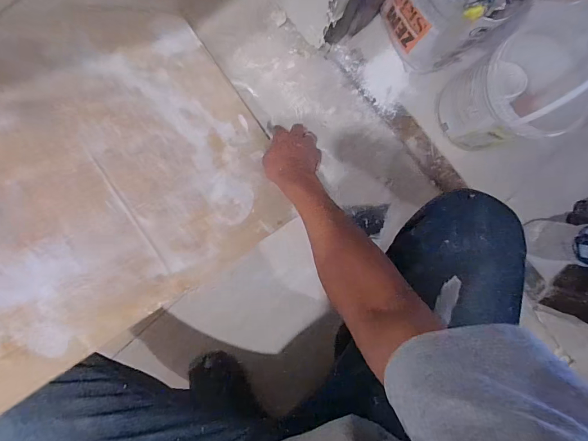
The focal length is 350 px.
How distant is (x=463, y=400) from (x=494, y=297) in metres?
0.21

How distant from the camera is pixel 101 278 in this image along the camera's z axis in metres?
0.41

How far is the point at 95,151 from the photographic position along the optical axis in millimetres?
467

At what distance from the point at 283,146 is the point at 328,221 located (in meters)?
0.18

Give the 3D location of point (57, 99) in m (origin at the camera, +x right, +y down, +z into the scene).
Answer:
(-0.301, -0.155, 0.463)

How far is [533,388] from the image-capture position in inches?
8.95

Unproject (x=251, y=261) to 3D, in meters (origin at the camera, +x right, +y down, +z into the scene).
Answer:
(-0.082, 0.080, 0.699)

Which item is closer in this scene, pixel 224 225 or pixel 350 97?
pixel 224 225

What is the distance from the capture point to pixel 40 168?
0.43 m

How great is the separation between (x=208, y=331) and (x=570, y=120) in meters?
0.70

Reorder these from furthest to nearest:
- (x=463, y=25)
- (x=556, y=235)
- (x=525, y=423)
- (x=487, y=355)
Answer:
(x=556, y=235)
(x=463, y=25)
(x=487, y=355)
(x=525, y=423)

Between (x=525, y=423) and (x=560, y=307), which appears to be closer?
(x=525, y=423)

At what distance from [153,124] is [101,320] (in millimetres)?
286

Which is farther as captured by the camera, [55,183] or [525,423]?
[55,183]

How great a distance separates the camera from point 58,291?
0.39 meters

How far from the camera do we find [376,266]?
0.38 metres

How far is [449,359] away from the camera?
261 mm

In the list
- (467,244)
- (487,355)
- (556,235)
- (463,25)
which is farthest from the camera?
(556,235)

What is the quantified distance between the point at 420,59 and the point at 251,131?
0.34 m

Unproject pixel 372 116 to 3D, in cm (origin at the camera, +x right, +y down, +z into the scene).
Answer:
(15.9, -20.8, 69.3)

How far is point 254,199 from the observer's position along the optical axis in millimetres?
575

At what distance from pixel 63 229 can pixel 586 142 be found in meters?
0.92

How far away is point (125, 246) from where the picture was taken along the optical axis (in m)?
0.44
